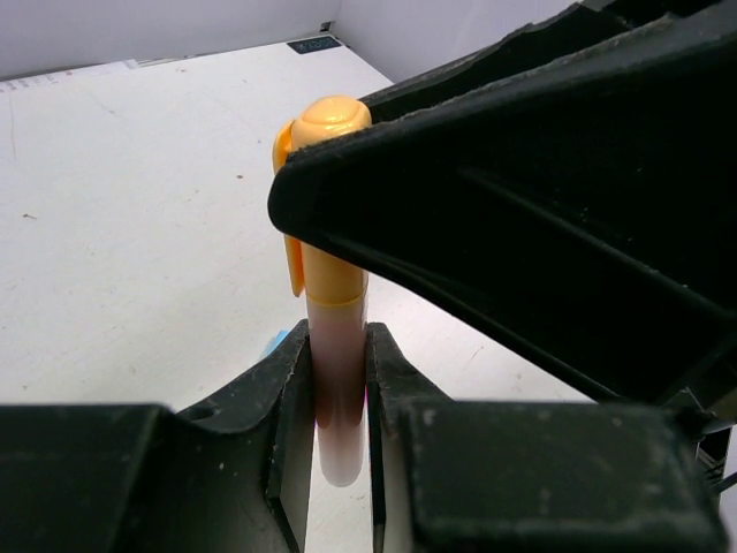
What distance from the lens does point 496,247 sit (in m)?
0.079

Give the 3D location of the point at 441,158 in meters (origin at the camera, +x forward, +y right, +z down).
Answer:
(0.072, 0.013, -0.020)

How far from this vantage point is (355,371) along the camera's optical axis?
121 millimetres

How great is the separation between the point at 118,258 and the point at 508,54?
0.396 metres

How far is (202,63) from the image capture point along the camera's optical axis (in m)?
0.621

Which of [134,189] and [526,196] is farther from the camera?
[134,189]

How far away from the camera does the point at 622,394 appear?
8.4 centimetres

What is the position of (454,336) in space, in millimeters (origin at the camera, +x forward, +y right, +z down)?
(479, 100, 59)

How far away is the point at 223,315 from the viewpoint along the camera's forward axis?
1.328 feet

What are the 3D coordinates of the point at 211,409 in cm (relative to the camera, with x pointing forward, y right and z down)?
(7.8, -2.6, 2.2)

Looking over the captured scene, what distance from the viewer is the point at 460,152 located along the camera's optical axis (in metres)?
0.071

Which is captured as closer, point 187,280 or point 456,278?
point 456,278

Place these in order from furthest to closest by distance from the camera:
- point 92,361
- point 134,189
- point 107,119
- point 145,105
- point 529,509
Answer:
point 145,105 → point 107,119 → point 134,189 → point 92,361 → point 529,509

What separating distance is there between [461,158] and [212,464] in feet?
0.185

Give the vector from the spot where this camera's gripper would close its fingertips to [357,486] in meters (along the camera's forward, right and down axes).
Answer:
(0.207, 0.004, 0.146)

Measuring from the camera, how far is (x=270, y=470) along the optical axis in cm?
8.5

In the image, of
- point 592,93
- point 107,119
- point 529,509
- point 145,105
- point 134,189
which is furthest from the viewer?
point 145,105

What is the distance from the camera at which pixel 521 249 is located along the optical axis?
0.254 ft

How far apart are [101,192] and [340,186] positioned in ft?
1.456

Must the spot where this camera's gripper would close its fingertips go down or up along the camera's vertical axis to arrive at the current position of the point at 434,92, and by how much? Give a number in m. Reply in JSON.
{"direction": "up", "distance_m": 0.058}

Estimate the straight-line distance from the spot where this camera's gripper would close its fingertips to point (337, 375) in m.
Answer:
0.031

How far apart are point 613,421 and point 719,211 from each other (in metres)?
0.051

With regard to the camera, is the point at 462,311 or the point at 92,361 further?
the point at 92,361

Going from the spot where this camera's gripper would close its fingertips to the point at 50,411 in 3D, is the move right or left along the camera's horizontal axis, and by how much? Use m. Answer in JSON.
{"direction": "left", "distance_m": 0.019}

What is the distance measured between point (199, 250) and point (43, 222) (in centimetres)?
13.5

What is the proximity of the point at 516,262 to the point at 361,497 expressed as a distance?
32.3 cm

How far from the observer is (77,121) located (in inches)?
19.02
